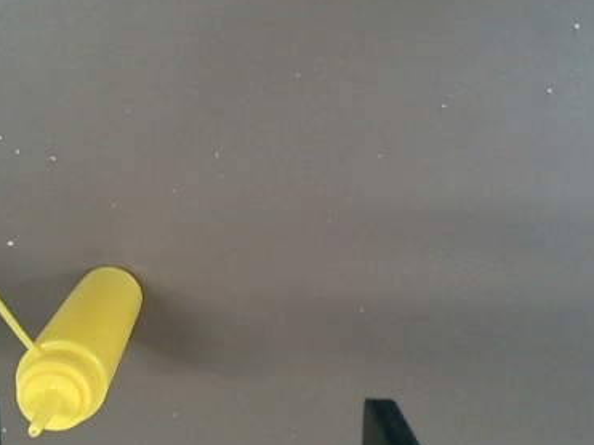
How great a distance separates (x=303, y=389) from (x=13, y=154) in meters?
0.270

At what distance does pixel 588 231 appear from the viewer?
1.502 ft

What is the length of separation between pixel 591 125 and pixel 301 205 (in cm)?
20.5

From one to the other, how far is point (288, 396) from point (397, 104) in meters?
0.224

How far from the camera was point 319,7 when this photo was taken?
0.412 meters

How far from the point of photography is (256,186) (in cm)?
43.3

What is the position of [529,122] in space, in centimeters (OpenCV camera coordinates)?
(15.8, -6.9, 43.9)

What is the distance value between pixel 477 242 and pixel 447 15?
0.158m

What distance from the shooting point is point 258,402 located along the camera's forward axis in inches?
18.31

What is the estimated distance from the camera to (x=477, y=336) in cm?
46.7

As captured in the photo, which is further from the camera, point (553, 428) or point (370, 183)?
point (553, 428)

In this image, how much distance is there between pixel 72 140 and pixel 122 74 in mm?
58

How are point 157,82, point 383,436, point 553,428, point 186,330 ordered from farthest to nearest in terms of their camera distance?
point 553,428, point 186,330, point 157,82, point 383,436

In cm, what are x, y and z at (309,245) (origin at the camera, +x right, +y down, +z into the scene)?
(0.8, 1.6, 44.4)

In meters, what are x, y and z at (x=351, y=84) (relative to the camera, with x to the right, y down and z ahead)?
(0.036, -0.095, 0.424)

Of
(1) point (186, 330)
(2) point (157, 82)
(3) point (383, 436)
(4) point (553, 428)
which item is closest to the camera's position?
(3) point (383, 436)

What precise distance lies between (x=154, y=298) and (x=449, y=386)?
0.224 metres

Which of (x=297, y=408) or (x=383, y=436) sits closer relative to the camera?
(x=383, y=436)

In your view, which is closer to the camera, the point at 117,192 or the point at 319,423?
the point at 117,192

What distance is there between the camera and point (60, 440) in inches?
18.22

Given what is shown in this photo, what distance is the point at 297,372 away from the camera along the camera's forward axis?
1.516 ft

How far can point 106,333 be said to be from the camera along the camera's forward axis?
13.30 inches

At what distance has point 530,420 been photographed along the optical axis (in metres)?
0.484
